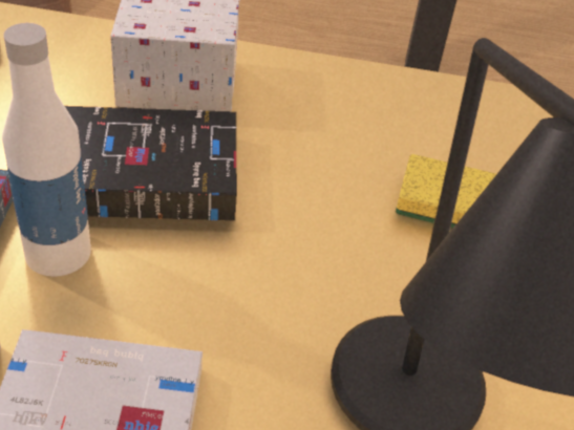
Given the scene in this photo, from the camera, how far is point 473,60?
52.4 centimetres

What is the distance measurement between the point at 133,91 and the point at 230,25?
0.127 meters

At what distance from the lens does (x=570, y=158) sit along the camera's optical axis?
0.335 meters

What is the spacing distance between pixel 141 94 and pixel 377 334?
385 mm

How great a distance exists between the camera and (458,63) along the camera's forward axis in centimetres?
226.8

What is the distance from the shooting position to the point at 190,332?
69.4 cm

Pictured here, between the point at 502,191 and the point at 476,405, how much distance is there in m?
0.341

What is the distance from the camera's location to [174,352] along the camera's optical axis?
0.648 m

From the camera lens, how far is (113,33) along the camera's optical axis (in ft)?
2.767

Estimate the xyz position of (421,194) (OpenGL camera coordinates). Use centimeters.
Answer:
(13.0, 2.0, -80.8)

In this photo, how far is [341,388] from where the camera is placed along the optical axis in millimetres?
650

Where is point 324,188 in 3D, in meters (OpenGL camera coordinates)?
(0.038, 0.027, -0.839)

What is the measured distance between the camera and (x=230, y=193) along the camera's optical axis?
77.0 centimetres
